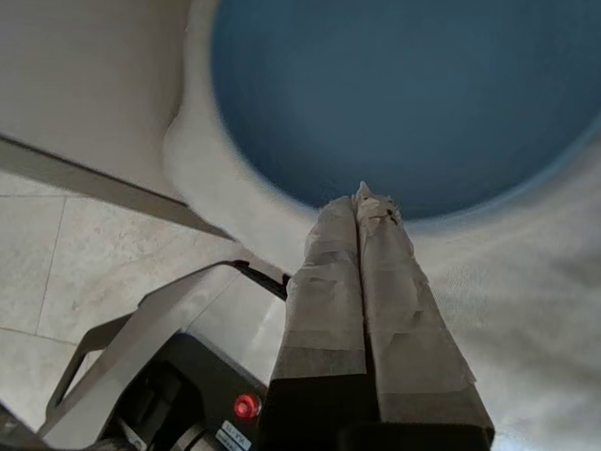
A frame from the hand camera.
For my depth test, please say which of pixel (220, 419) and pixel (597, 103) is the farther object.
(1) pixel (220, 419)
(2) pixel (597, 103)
(1)
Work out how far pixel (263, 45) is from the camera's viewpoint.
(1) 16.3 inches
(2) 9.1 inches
(2)
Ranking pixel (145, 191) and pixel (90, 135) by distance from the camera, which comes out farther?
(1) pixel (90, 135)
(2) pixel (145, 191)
(2)
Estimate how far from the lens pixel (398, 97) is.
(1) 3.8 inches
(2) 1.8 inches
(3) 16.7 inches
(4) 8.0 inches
(4)
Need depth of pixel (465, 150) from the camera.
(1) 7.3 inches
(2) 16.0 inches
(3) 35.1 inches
(1)
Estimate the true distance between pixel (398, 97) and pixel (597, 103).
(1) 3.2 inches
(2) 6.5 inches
(1)
